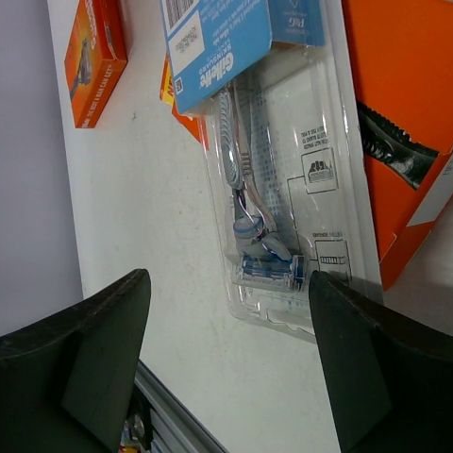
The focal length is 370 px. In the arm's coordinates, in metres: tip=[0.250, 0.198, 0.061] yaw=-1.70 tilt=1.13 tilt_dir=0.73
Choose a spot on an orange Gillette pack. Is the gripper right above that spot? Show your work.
Orange Gillette pack: at (96, 57)
Where the gripper would land: (272, 261)
Error right in the picture ≈ -0.301 m
Error up in the picture ≈ 0.131 m
Picture right, in the arm's axes = (cos(yaw), sin(yaw)) = (cos(-1.70), sin(-1.70)) = (-0.129, -0.992)
Picture up, in the arm's axes = (-sin(yaw), cos(yaw)) = (0.992, -0.129)
Move = error right · picture right + error up · picture up = -0.301 · (-0.129, -0.992) + 0.131 · (0.992, -0.129) = (0.169, 0.282) m
Target = tip + move = (0.250, 0.198) + (0.169, 0.282) = (0.419, 0.480) m
Distance to move = √(0.169² + 0.282²) = 0.329 m
Lined up (within 0.02 m)? 0.329 ≥ 0.02, so no
